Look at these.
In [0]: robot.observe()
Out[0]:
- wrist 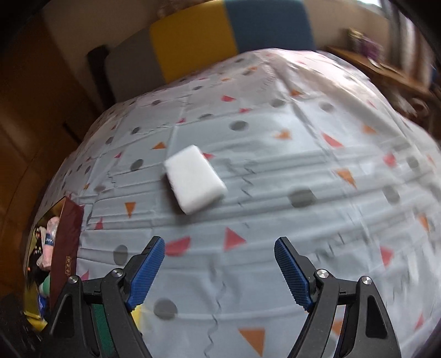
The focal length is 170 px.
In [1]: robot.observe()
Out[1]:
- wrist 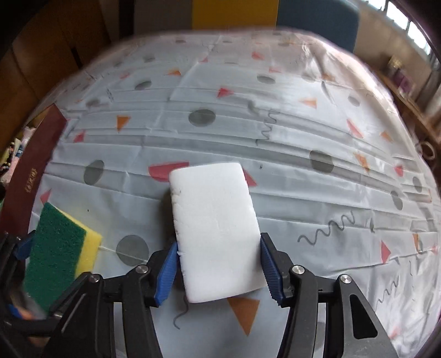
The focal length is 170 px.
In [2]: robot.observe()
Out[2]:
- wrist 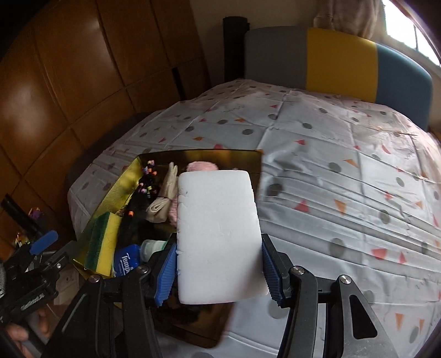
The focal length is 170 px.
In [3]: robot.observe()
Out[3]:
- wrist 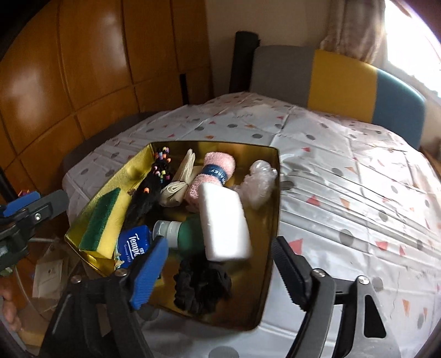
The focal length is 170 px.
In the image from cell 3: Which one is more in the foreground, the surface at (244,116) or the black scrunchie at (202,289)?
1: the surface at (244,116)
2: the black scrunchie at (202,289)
2
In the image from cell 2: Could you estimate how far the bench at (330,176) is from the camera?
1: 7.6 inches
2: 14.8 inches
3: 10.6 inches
3
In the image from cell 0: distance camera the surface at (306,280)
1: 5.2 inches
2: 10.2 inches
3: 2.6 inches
3
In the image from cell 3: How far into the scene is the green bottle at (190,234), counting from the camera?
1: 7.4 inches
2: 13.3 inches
1
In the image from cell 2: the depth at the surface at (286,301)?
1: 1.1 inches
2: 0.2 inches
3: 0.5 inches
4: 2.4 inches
4
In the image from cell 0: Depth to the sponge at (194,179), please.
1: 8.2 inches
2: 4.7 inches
1
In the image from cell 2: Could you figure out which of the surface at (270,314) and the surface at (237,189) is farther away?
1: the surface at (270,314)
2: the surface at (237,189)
1
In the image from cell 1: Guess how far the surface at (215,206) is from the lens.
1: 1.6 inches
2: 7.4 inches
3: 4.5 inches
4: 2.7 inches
3
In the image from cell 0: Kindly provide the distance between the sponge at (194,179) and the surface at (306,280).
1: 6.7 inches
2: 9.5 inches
1
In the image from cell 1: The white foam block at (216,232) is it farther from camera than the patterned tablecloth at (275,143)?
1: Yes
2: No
2
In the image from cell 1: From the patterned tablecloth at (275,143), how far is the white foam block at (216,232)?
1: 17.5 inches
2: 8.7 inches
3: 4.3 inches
3
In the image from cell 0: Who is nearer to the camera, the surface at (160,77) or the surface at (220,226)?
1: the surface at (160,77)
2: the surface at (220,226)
2
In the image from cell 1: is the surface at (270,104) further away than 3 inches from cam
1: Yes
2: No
1
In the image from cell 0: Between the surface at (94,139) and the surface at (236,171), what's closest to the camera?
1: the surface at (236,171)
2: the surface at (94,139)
1
